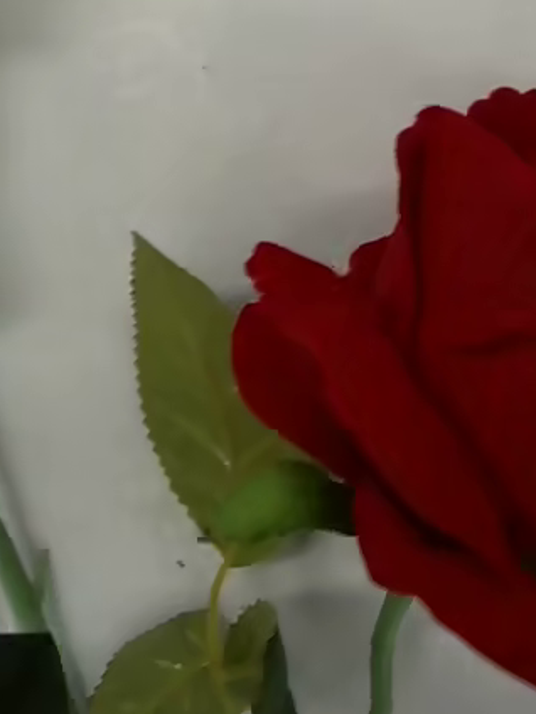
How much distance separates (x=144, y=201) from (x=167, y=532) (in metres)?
0.076

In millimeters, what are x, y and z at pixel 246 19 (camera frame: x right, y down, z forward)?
(-4, -67, 128)

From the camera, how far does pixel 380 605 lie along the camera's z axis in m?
0.149

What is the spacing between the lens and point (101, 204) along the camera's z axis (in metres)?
0.142

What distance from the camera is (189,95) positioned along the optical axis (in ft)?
0.437

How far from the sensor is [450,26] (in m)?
0.120

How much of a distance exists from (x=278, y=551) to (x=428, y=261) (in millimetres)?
92

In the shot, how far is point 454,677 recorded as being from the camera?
0.491 ft

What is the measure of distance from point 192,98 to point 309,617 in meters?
0.117

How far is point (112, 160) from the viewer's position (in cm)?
14.0

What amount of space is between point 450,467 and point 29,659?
70 millimetres

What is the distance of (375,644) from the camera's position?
0.152 m

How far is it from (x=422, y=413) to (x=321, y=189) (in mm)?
69

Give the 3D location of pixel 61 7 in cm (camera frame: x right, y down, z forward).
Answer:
(-4.3, -7.2, 13.5)

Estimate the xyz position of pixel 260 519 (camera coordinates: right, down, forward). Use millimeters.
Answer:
(-1, 22, 92)

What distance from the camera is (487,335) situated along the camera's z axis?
75 millimetres

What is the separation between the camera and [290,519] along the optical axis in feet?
0.303

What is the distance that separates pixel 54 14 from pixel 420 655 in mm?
160
